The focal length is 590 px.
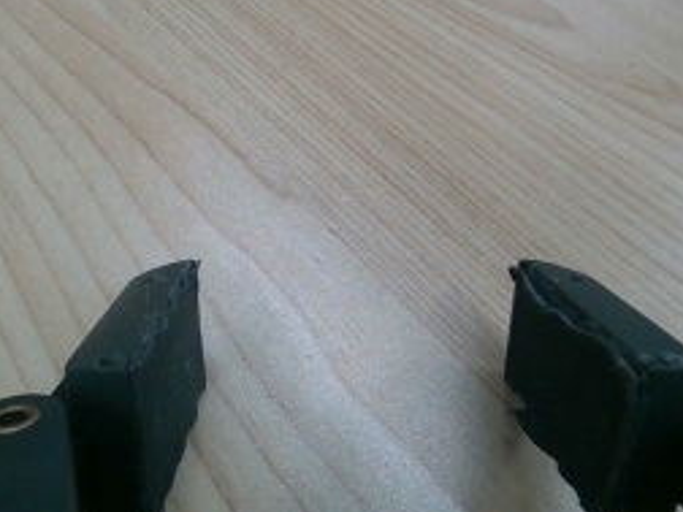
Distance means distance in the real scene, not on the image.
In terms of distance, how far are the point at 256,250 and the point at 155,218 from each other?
0.024m

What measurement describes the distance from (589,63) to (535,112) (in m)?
0.025

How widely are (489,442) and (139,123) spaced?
0.105 metres

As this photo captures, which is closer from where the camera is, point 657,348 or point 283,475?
point 657,348

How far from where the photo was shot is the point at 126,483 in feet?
0.213

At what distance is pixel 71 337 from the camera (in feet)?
0.359

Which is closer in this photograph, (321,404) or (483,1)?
(321,404)

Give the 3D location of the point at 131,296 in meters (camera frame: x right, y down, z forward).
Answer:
(-0.029, 0.006, 0.079)

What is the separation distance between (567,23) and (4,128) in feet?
0.487

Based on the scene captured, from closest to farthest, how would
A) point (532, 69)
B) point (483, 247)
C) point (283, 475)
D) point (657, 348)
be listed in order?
1. point (657, 348)
2. point (283, 475)
3. point (483, 247)
4. point (532, 69)

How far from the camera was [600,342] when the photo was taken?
71 mm

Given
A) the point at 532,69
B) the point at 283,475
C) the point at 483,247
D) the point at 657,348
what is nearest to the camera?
the point at 657,348

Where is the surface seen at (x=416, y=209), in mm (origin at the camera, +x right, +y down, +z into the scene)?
(16, -10, 129)

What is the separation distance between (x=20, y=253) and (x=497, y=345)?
9.8cm

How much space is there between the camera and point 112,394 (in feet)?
0.202

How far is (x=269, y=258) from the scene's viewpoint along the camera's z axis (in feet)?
0.396

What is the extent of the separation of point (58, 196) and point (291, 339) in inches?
2.45

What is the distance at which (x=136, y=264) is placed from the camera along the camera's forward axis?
11.8 cm

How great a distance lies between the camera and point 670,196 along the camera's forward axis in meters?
0.134

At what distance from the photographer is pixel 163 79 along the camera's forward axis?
5.80 inches

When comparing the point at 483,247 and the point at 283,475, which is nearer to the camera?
the point at 283,475

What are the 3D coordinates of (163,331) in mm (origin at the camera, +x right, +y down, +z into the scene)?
(-22, 10, 72)

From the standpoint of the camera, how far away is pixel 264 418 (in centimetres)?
10.3
